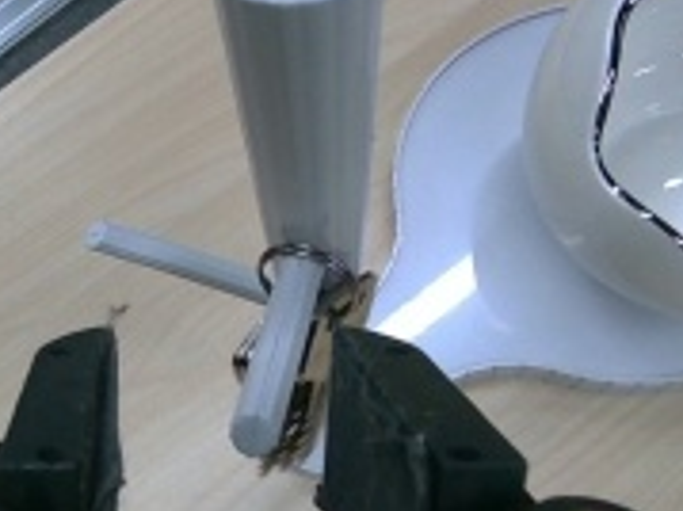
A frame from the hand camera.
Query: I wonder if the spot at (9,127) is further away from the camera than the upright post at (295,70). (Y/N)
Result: Y
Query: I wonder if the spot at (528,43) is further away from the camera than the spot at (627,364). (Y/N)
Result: Y
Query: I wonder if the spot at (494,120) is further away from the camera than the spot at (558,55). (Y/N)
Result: Y
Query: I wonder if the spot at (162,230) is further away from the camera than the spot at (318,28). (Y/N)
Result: Y
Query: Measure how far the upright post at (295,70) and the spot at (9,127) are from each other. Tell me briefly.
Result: Close to 35.1cm.
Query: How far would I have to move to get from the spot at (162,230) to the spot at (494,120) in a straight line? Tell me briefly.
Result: The distance is about 15.5cm.
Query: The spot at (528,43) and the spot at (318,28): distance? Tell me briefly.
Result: Roughly 32.7cm in a straight line.
